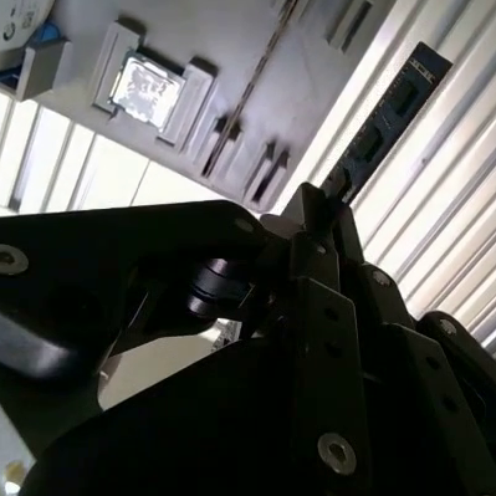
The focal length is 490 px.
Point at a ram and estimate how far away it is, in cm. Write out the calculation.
Pixel: (390, 121)
Edge pixels: (333, 197), (435, 53)
Size in pixels = sqrt((435 - 333)^2 + (197 - 53)^2) = 176 px
Actual size ≈ 4.9 cm
Distance = focal length * actual size / size in pixels = 490 * 4.9 / 176 = 13.6 cm
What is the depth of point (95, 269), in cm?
7.9
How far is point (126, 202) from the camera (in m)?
0.353
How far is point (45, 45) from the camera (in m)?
0.273
